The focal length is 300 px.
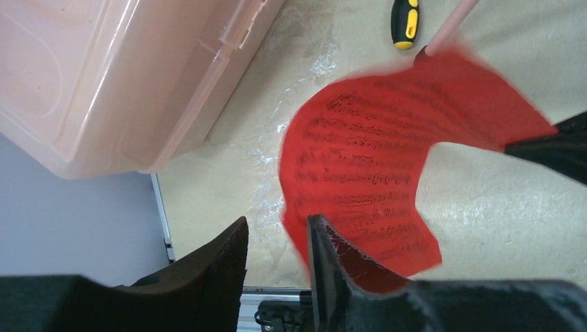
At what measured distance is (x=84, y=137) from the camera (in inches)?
9.43

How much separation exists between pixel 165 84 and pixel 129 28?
0.233 feet

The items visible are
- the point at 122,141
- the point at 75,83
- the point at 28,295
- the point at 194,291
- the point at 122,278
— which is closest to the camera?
the point at 28,295

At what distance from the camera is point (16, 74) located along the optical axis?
23.4 cm

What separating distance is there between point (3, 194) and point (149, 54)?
9.78 inches

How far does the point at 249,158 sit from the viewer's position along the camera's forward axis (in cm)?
42.7

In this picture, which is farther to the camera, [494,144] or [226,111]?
[226,111]

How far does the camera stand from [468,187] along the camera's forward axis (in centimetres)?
36.0

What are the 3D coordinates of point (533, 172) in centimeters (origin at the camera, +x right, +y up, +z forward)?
(27.1, -0.4, 33.9)

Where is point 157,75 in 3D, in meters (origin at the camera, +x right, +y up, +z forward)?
(-0.126, 0.084, 0.265)

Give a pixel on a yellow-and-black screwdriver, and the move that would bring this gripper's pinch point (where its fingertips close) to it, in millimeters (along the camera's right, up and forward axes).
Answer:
(403, 24), offset (122, 181, 171)

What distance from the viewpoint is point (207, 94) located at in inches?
12.06

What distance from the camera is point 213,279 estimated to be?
8.0 centimetres

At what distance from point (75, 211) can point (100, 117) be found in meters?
0.230

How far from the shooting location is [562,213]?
0.339 m

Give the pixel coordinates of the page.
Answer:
(367,159)

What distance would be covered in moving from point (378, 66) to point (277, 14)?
14.5cm

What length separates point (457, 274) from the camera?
0.382 metres

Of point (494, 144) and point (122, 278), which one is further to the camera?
point (122, 278)

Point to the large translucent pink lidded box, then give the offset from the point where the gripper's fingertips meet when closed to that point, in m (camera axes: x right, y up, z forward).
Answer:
(104, 76), offset (-0.139, 0.095, 0.075)
